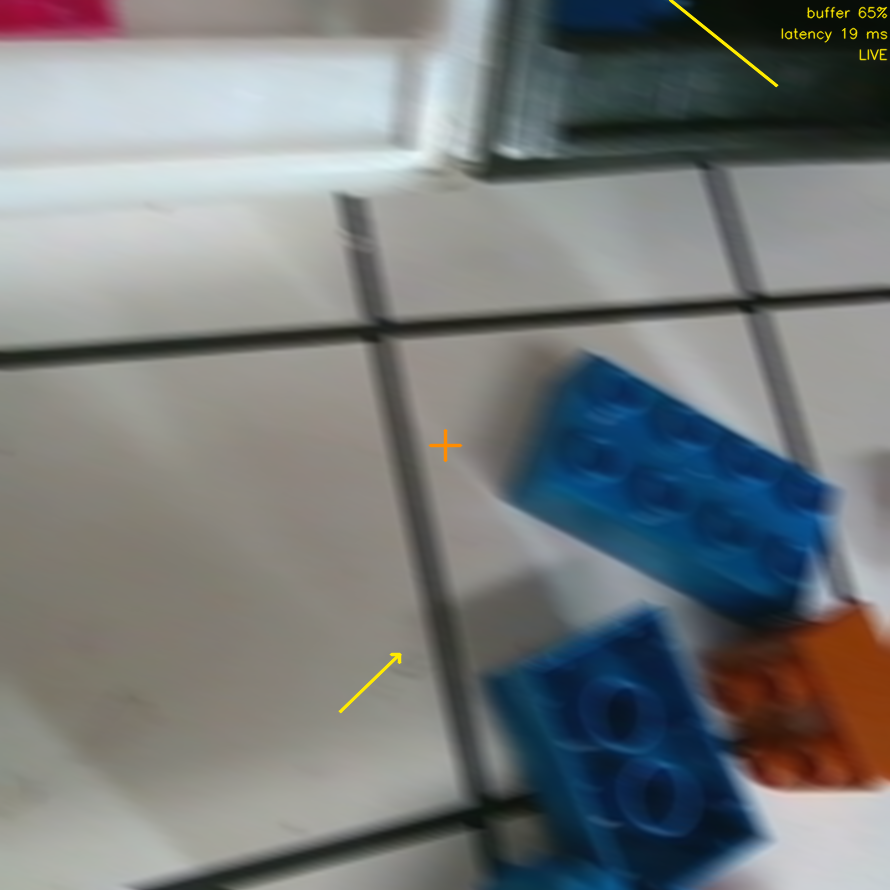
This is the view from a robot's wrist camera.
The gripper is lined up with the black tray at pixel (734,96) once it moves 6.8 centimeters to the right and 4.0 centimeters up.
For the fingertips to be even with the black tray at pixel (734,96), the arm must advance 16.9 centimeters.
